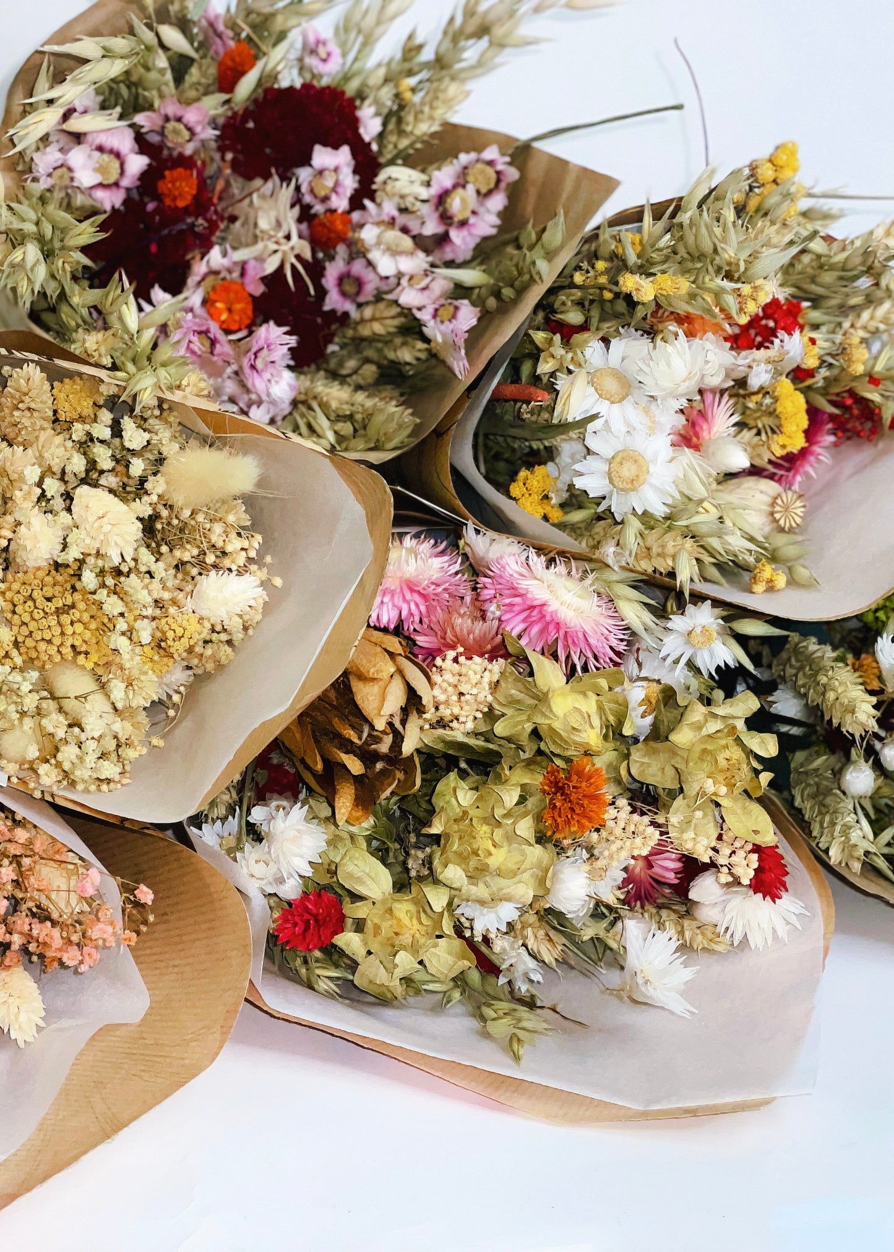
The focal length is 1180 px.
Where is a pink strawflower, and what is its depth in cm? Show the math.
Position in the image: (555, 609)
Edges: (489, 567), (623, 652)
Size in pixels = sqrt((623 - 489)^2 + (652 - 567)^2) = 159 px
Actual size ≈ 6.1 cm
Distance from the camera = focal length * actual size / size in pixels = 1180 * 6.1 / 159 = 45.3 cm
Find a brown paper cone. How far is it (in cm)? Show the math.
Position in the image: (552, 1096)
Edges: (262, 1010), (828, 950)
Size in pixels = sqrt((828 - 262)^2 + (1010 - 950)^2) = 569 px
Actual size ≈ 22.1 cm
Distance from the camera = focal length * actual size / size in pixels = 1180 * 22.1 / 569 = 45.8 cm
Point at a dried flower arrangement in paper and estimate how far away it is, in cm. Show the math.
Position in the image: (512, 794)
Edges: (197, 844), (773, 754)
Size in pixels = sqrt((773 - 197)^2 + (844 - 754)^2) = 583 px
Actual size ≈ 22.6 cm
Distance from the camera = focal length * actual size / size in pixels = 1180 * 22.6 / 583 = 45.7 cm
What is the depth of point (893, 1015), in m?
0.510
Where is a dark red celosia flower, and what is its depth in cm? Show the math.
Position in the image: (297, 134)
Edges: (221, 129), (364, 139)
Size in pixels = sqrt((364 - 221)^2 + (139 - 129)^2) = 143 px
Actual size ≈ 5.3 cm
Distance from the camera = focal length * actual size / size in pixels = 1180 * 5.3 / 143 = 43.7 cm
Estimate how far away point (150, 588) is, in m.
0.400
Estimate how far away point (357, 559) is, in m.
0.396
